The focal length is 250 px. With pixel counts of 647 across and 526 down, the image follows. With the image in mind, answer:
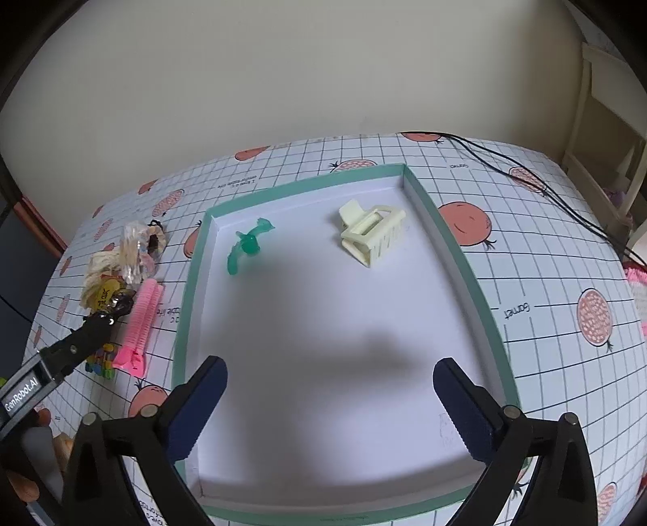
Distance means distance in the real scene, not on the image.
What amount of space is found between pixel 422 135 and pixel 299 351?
1.216 feet

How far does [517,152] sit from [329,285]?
15.59 inches

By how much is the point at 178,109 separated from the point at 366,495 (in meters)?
0.664

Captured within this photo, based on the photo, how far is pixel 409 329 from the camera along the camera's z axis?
0.573 ft

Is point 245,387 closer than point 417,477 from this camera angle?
No

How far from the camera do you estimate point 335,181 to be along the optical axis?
25.4 cm

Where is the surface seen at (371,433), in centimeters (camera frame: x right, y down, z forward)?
(2.9, 9.7, 14.1)

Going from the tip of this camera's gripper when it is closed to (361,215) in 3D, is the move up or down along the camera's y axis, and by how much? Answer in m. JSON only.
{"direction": "up", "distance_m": 0.098}

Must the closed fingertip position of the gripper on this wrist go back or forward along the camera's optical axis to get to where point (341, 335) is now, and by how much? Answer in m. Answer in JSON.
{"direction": "forward", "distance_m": 0.053}

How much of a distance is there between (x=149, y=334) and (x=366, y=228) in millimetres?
249

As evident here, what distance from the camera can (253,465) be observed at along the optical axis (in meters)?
0.138

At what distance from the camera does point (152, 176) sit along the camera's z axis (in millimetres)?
483

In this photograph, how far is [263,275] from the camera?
225 millimetres

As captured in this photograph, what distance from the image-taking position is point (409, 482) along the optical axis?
11.7 cm

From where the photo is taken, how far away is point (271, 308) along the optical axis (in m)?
0.204

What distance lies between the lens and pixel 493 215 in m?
0.221

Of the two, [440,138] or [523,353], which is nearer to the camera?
[523,353]

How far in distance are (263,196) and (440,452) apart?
28.7cm

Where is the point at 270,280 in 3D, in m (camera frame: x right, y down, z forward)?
(-0.052, -0.005, 0.221)

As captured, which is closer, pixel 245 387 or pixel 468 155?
pixel 245 387

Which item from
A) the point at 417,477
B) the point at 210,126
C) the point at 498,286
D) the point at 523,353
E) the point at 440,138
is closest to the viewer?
the point at 417,477

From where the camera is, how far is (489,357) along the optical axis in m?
0.140

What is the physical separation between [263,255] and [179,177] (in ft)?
1.158

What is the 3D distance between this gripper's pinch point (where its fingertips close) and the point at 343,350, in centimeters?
4.9

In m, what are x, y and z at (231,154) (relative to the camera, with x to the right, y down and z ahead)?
(-0.185, -0.251, 0.403)

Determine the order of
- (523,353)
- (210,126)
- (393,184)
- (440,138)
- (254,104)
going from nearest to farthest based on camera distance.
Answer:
(523,353), (393,184), (440,138), (254,104), (210,126)

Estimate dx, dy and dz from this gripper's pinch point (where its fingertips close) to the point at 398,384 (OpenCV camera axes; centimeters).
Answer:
(4.7, 3.1, 2.6)
